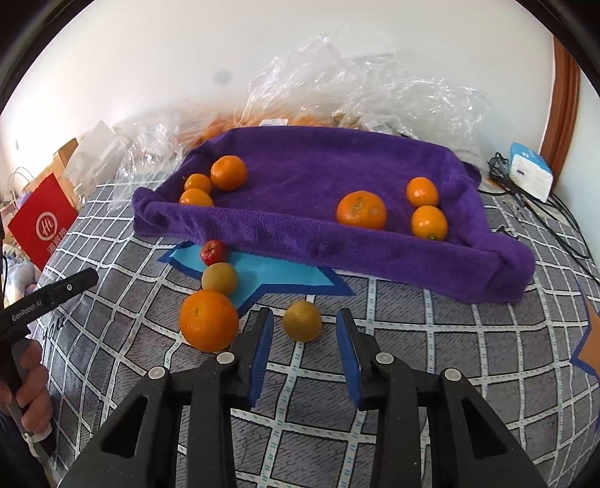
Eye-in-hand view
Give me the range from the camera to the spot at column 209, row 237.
about 7.3 inches
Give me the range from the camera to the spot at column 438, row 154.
about 9.8 inches
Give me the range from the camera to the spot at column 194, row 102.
about 15.9 inches
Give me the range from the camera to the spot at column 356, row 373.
about 2.8 inches
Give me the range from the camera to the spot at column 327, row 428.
about 3.9 inches
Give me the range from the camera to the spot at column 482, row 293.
about 5.3 inches
